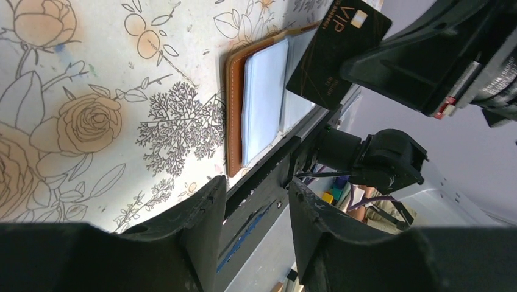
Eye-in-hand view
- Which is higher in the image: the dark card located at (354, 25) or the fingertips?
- the dark card located at (354, 25)
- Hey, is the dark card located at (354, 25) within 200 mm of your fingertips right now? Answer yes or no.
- yes
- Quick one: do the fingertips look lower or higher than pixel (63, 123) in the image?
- lower
